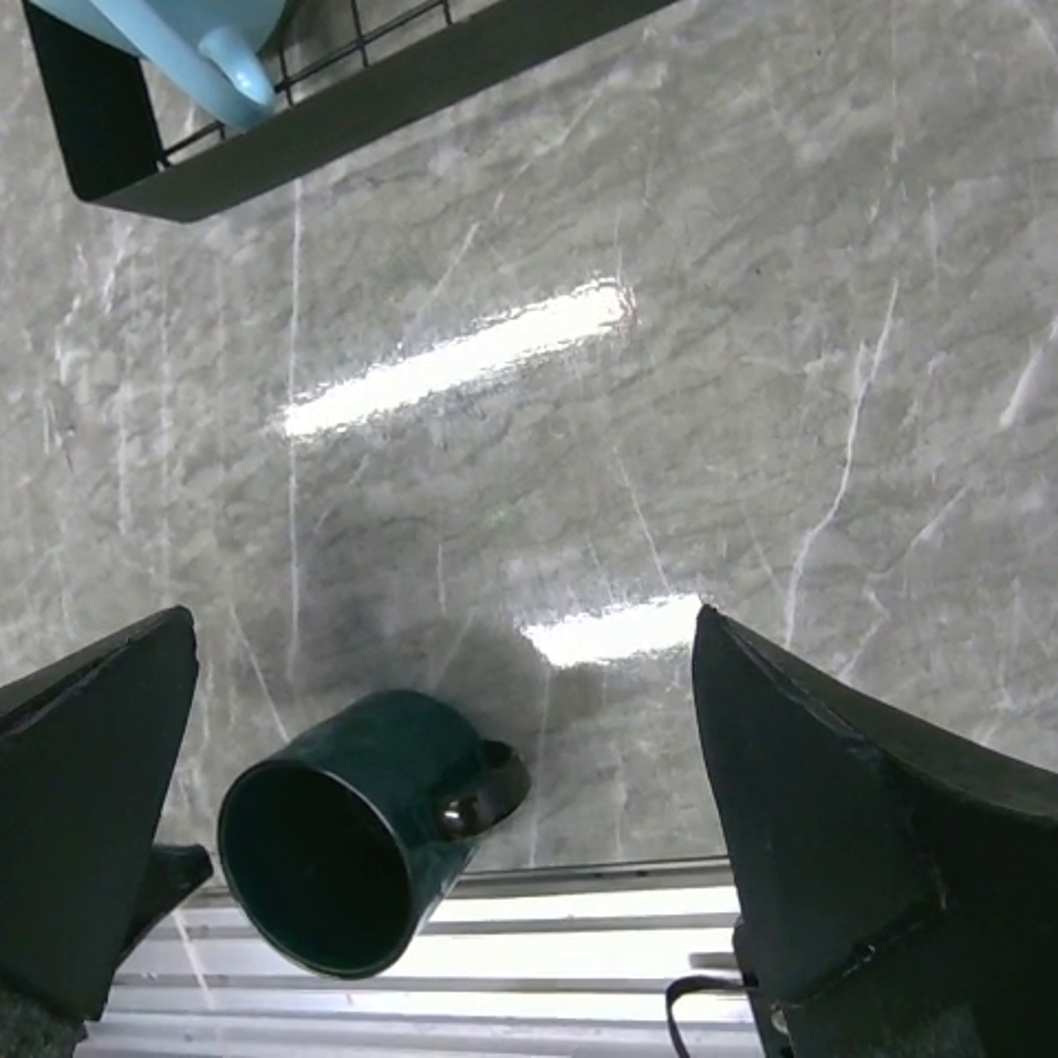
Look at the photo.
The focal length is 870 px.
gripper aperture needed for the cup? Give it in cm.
8 centimetres.
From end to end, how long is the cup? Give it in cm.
12 centimetres.
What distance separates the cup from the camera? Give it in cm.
40 centimetres.
